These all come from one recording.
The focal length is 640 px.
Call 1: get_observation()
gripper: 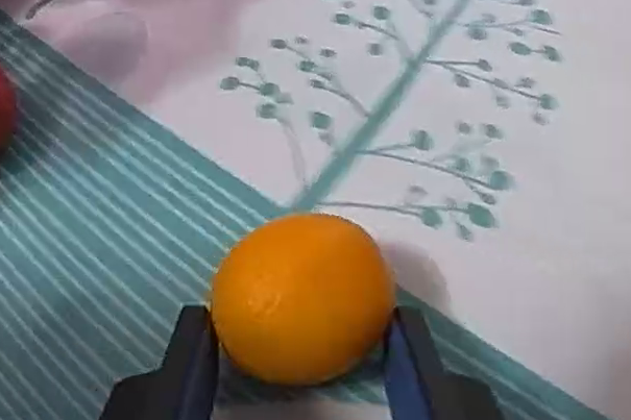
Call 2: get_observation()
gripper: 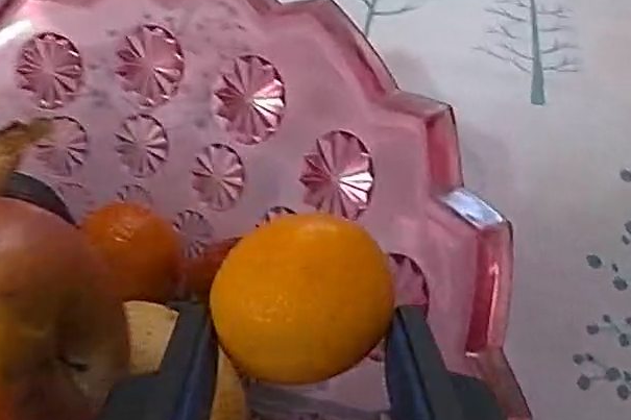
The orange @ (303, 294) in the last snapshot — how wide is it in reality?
3.3 cm

